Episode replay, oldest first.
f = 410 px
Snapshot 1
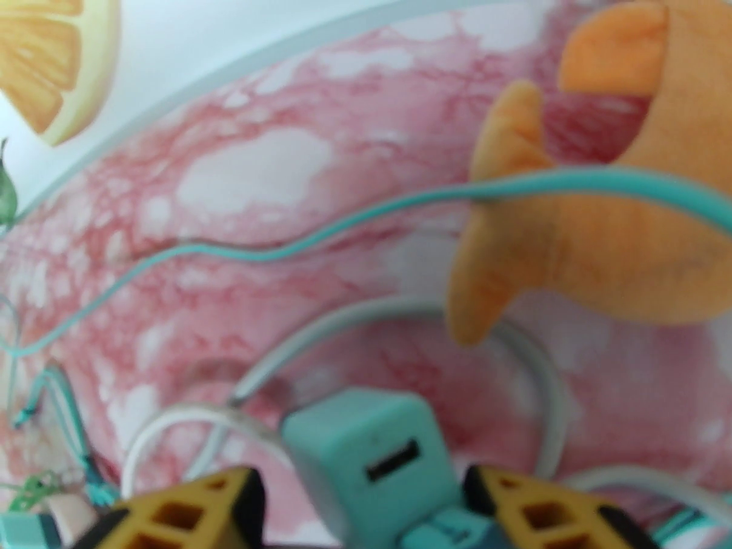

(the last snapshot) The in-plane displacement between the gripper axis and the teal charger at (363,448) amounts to 2 mm to the left and 25 mm up.
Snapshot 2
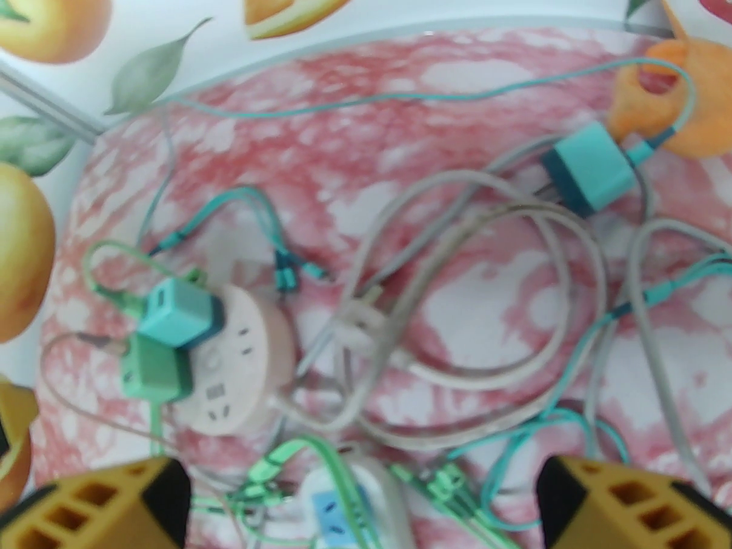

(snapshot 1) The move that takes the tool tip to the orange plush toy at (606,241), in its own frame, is 48 mm to the right, 62 mm up and 11 mm forward.
